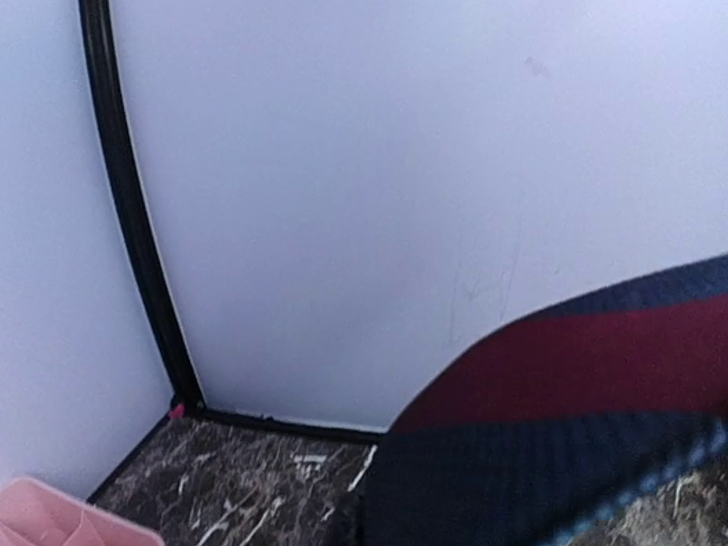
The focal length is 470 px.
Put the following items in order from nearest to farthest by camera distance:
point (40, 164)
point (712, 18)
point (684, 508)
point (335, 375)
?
point (712, 18), point (684, 508), point (40, 164), point (335, 375)

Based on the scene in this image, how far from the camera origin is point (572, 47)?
0.371m

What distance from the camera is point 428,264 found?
504mm

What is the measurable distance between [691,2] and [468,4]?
218mm

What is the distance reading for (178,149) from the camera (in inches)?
21.31

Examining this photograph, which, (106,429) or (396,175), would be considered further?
(106,429)

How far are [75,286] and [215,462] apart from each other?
0.904ft

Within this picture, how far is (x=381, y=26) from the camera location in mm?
417

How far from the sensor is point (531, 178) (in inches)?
17.12

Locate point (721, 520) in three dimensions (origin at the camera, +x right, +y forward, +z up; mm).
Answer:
(342, 321, -241)

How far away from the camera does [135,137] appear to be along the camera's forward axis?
0.554m

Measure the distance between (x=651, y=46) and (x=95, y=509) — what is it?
0.665 m

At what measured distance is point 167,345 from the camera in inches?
25.24

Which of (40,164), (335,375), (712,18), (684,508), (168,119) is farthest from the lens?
(335,375)

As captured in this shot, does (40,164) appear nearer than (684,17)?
No

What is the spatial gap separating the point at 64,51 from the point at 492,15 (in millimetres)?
491

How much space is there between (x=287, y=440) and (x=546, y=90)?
489 millimetres

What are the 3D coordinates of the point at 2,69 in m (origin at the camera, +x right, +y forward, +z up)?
(-0.392, 0.374, 0.216)

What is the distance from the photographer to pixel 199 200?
562 mm

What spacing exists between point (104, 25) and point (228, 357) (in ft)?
1.594

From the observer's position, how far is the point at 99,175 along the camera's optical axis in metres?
0.534

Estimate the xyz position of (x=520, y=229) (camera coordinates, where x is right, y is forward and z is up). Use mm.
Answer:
(158, 458, 43)

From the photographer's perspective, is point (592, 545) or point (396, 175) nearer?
point (592, 545)
